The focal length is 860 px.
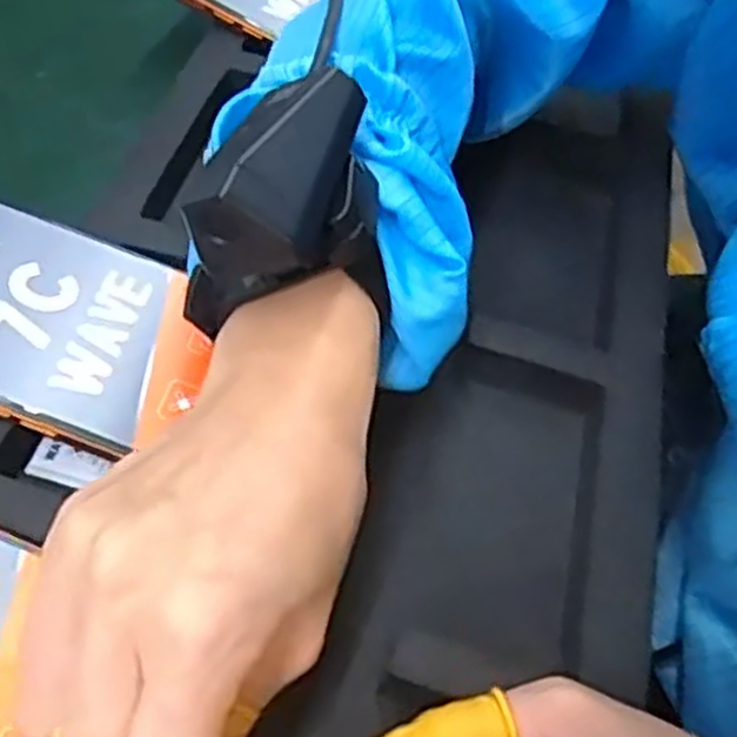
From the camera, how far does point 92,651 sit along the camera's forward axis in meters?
0.203

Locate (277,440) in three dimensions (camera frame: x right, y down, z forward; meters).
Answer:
(-0.024, 0.018, 0.231)

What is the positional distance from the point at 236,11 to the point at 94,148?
97mm

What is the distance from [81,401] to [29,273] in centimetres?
5.3

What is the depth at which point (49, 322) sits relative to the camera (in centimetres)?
28.9

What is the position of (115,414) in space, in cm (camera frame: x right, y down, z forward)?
(-8.4, 1.5, 28.4)

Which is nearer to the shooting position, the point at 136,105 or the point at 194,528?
the point at 194,528

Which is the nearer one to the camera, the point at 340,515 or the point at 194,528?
the point at 194,528

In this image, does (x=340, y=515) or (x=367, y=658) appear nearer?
(x=340, y=515)

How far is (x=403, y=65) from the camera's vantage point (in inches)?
11.35

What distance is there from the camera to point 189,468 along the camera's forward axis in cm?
22.5

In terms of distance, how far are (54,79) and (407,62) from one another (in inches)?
8.67

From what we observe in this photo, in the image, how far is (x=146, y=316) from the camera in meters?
0.301

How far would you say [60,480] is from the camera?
0.968 ft

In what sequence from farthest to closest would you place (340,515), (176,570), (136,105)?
(136,105) → (340,515) → (176,570)

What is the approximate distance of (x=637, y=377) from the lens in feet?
1.027

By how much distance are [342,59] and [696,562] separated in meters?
0.216

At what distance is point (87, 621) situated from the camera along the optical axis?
20.3 cm

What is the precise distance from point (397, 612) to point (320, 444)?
76 mm

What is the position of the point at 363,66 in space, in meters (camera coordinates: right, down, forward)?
(-0.002, -0.102, 0.279)

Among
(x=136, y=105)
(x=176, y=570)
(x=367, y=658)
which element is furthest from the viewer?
(x=136, y=105)

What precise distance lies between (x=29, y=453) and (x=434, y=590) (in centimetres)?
14.3

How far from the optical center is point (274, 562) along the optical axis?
0.698 feet
